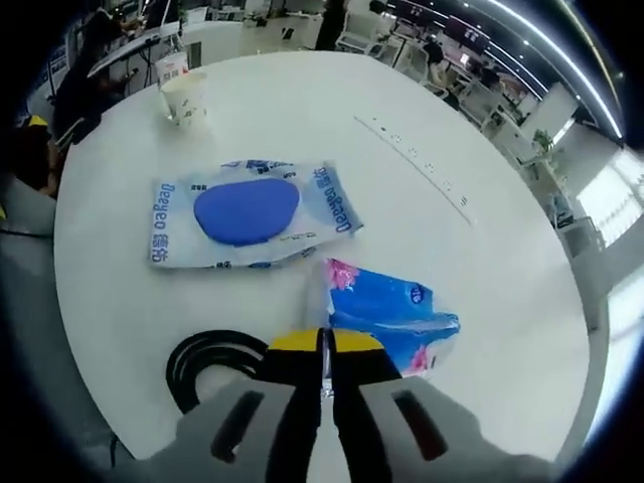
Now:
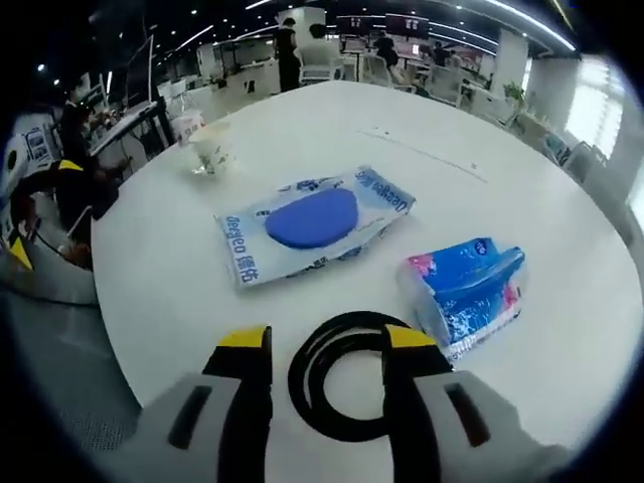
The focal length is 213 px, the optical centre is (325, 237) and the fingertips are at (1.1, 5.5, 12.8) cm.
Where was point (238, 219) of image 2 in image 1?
[174, 188]
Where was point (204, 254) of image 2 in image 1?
[137, 216]
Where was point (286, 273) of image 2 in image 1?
[192, 265]
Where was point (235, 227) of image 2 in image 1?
[166, 198]
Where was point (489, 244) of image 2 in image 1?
[428, 296]
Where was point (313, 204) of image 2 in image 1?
[250, 192]
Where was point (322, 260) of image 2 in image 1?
[226, 264]
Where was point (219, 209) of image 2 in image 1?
[167, 170]
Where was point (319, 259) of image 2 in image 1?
[223, 262]
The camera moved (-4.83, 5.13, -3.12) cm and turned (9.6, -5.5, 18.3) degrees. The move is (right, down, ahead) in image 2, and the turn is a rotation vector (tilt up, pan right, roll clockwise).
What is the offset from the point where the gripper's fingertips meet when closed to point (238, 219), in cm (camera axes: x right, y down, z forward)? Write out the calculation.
Match in image 1: (174, 188)
Lens distortion: noticeable, but triangulation still works here
With the camera's turn undone = (174, 188) rotated by (-9.6, 5.5, -18.3) degrees = (202, 269)
Shift in y = 269 − 219 = 50 px
Pixels from centre = 269 − 237 = 32 px
Depth = (focal length × move down − pixels from centre × move ahead) / shift = (213 × 5.13 − 32 × (-3.12)) / 50 = (1092.69 − (-99.84)) / 50 = 1192.53 / 50 = 23.9 cm
Right of the camera ≈ -10.3 cm
Down from the camera ≈ -2.1 cm
From the fingertips = (right, down, depth) − fingertips = (-10.3, -2.1, 23.9) − (1.1, 5.5, 12.8) = (-11.4, -7.6, 11.1) cm
If I closed now, would that point be between the fingertips? no
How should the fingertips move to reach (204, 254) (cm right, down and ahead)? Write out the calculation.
Match in image 1: (137, 216)
Lens distortion: too large to triangulate
Depth ≈ 21.8 cm
Right of the camera ≈ -14.0 cm
Down from the camera ≈ 2.0 cm
From the fingertips = (right, down, depth) − fingertips = (-14.0, 2.0, 21.8) − (1.1, 5.5, 12.8) = (-15.1, -3.5, 9.0) cm
If I closed now, would that point be between the fingertips? no
